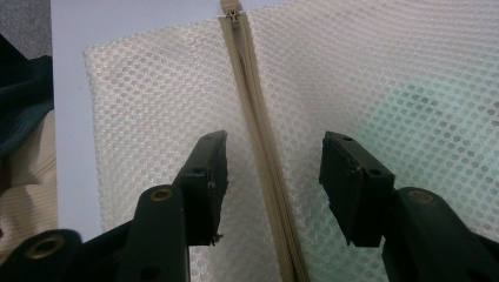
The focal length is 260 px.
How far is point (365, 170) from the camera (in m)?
0.071
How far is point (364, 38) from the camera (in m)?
0.142
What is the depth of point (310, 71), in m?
0.139
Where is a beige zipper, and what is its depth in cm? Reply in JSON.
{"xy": [234, 22], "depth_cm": 14.4}
